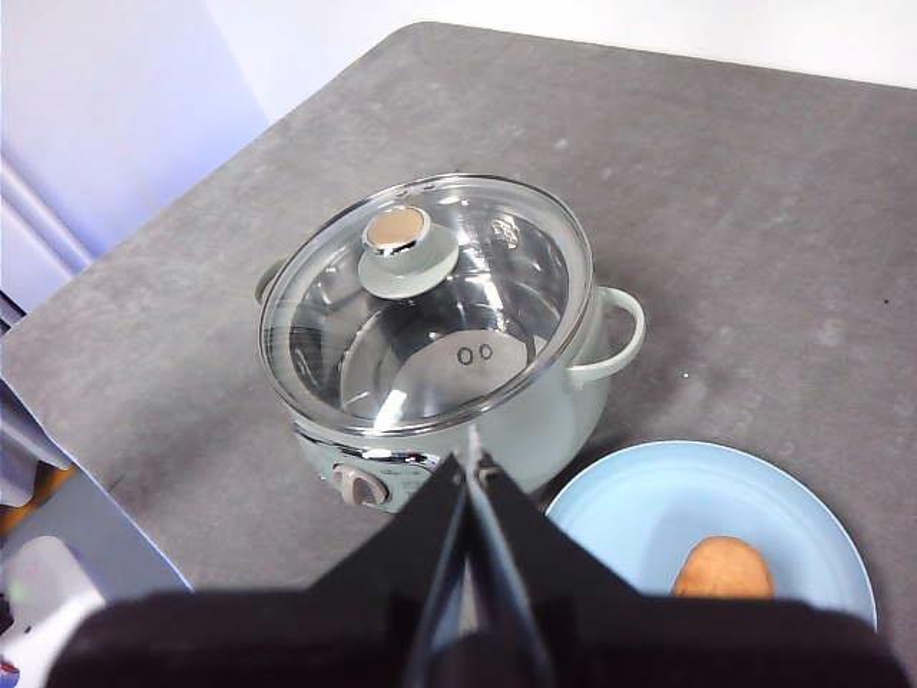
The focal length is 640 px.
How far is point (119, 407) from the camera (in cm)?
64.2
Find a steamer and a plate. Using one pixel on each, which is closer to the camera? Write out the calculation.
Steamer: at (431, 323), depth ≈ 55.6 cm
Plate: at (631, 518), depth ≈ 44.6 cm
Compare the depths: 44.6 < 55.6
Closer to the camera: plate
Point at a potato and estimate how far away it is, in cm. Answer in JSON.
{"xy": [724, 569], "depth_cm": 36.3}
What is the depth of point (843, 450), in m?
0.45
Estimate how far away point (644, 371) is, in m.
0.53
